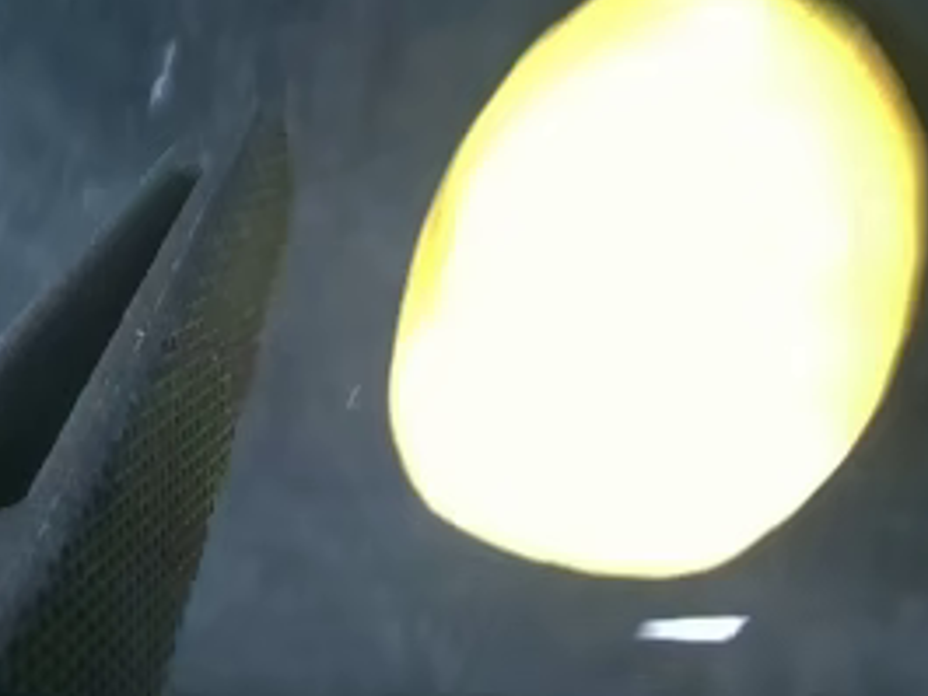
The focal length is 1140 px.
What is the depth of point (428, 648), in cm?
23.1
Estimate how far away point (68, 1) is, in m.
0.153
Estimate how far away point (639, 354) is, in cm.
12.8
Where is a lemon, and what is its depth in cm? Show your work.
Location: (660, 288)
Opposite edges: (438, 190), (900, 344)
Apparent size = √((900 - 438)² + (344 - 190)²) = 487 px
Actual size ≈ 5.6 cm
Distance from the camera = focal length · actual size / apparent size = 1140 · 5.6 / 487 = 13.1 cm
